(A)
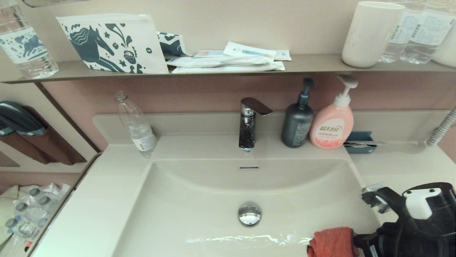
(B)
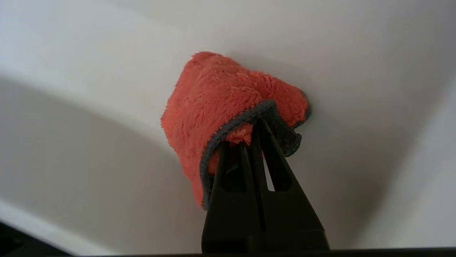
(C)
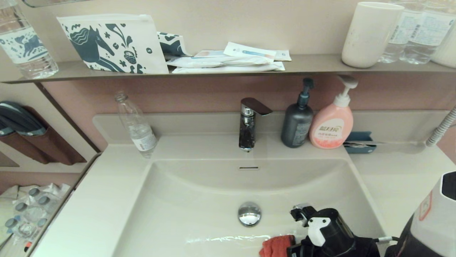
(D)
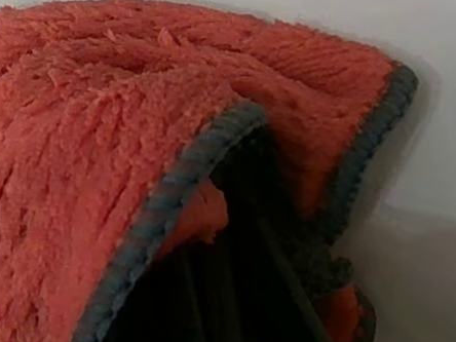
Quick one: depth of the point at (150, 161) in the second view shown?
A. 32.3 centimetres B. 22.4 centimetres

B

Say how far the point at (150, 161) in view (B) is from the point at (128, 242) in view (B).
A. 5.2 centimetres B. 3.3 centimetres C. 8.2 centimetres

C

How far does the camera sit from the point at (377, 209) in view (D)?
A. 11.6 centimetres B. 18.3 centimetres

A

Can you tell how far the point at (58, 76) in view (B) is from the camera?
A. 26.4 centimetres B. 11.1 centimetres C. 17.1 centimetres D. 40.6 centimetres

A

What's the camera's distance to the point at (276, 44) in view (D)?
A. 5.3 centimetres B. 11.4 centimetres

B

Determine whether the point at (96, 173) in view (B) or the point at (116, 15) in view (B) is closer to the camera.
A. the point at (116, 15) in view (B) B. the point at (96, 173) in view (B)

B

